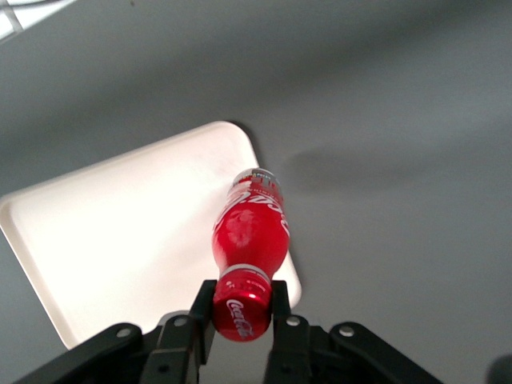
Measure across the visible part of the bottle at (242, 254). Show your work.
True size ~ 4.2 cm
Opposite edges: (214, 254), (285, 254)
Size in pixels = 285 - 214 = 71 px
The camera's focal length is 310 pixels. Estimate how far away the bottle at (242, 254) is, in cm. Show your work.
Distance from the camera = focal length * true size / size in pixels = 310 * 4.2 / 71 = 18.3 cm
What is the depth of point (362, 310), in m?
0.427
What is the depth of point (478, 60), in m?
0.343
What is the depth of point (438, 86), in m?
0.352
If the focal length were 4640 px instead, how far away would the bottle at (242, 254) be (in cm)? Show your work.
Distance from the camera = focal length * true size / size in pixels = 4640 * 4.2 / 71 = 274.5 cm
